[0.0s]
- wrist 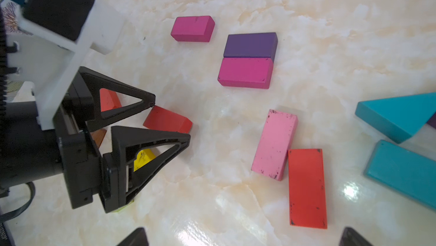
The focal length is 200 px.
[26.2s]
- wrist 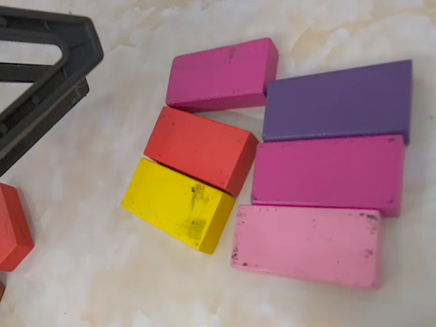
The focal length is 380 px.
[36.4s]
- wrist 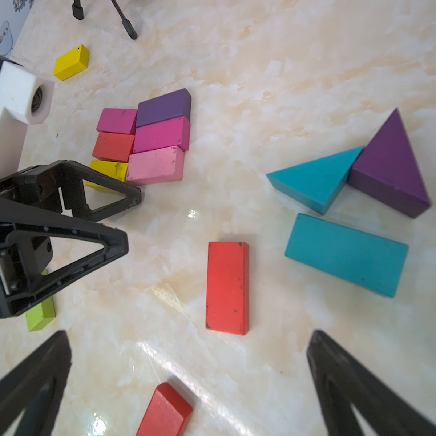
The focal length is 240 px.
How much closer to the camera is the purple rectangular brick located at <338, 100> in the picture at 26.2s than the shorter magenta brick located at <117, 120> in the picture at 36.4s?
12.3 cm
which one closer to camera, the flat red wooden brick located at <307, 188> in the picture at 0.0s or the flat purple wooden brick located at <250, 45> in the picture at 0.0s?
the flat red wooden brick
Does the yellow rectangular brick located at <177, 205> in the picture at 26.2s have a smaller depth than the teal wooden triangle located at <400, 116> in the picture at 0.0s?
nope
